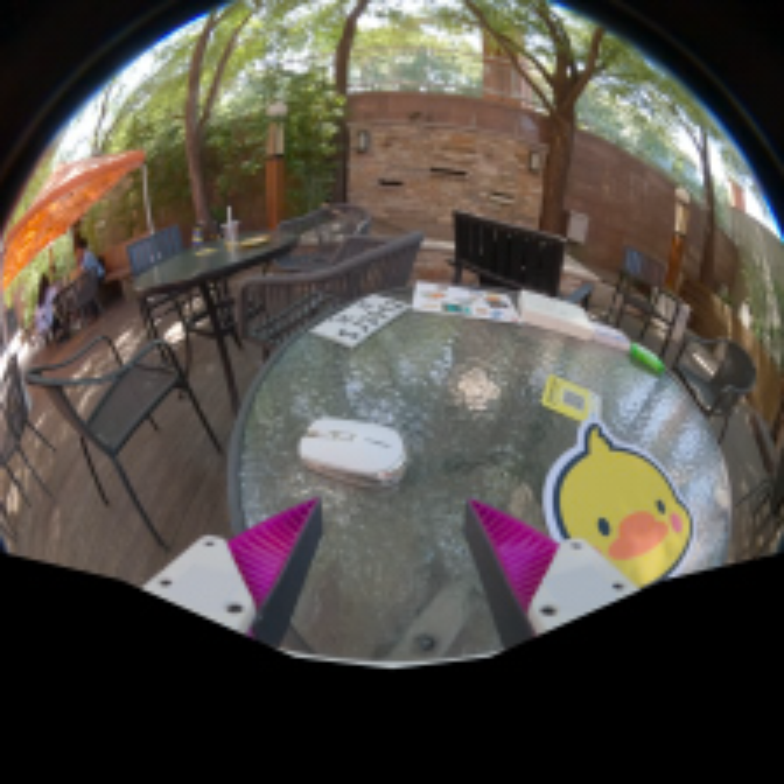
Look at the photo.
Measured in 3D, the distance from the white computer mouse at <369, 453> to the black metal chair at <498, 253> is 104cm.
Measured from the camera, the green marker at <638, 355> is 48cm away.
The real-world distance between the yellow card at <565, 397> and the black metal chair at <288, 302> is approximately 76cm.
